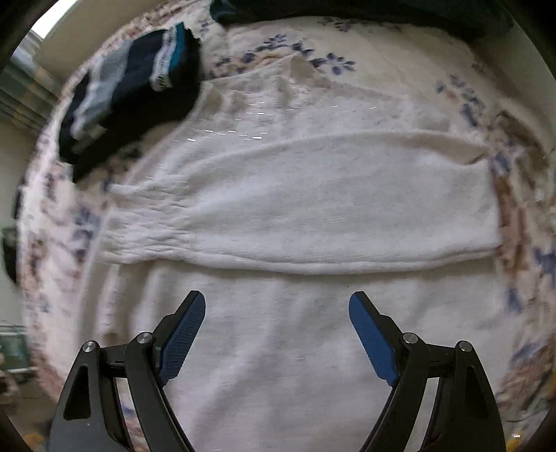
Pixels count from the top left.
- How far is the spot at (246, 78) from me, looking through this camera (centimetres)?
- roughly 24 cm
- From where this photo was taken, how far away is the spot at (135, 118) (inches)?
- roughly 9 in
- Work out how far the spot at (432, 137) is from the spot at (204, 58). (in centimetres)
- roughly 39 cm
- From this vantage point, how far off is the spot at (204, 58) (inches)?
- roughly 11 in
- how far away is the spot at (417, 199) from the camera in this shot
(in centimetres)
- roughly 18 cm
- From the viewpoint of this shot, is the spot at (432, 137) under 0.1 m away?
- no
